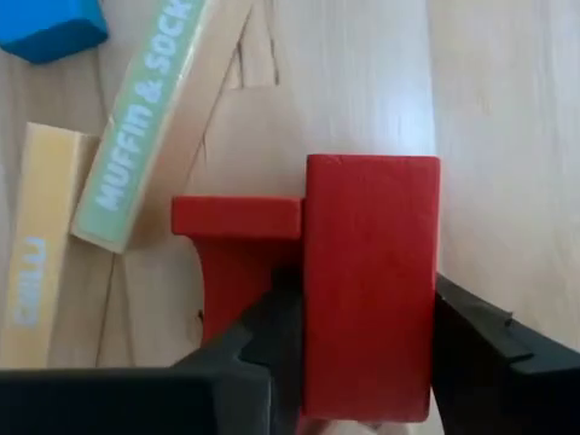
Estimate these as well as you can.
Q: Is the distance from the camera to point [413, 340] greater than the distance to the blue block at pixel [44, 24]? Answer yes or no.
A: No
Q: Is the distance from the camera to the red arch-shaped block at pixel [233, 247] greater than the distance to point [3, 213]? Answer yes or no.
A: No
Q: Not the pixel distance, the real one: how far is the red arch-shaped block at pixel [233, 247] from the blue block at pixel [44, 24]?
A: 7.9 centimeters
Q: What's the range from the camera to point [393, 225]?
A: 8.5 centimeters
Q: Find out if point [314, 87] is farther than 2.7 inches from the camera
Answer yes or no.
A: Yes
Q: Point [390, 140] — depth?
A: 11.4 centimeters
